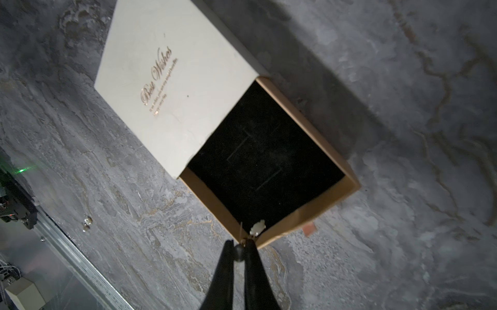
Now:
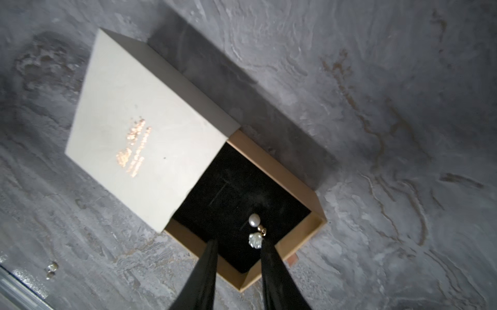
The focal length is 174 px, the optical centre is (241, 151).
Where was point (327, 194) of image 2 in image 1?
[365, 155]
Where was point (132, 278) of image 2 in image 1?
[153, 238]
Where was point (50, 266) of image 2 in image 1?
[85, 220]
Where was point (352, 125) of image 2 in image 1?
[407, 66]
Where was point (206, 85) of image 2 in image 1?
[233, 27]
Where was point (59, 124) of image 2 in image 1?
[93, 81]
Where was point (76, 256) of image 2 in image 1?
[107, 213]
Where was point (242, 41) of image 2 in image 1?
out of view
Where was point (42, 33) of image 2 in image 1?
out of view
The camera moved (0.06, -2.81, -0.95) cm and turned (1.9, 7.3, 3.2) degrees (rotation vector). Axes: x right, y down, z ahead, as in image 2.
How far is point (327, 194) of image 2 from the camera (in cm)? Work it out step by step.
In image 1: (365, 155)
Lens distortion: small
Corrected for the turn = (365, 155) rotated by (-1.9, -7.3, -3.2) degrees = (334, 154)
Disparity in y = 154 - 194 = -40 px
Pixels from centre = 154 - 151 = 3 px
Depth = (focal length * move down - pixels from centre * move ahead) / disparity = (174 * (-2.81) - 3 * (-0.95)) / (-40) = (-488.94 - (-2.85)) / (-40) = -486.09 / (-40) = 12.2 cm
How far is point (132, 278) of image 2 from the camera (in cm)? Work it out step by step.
In image 1: (153, 238)
Lens distortion: small, but non-square pixels can throw off triangulation
Depth by eye ≈ 21.3 cm
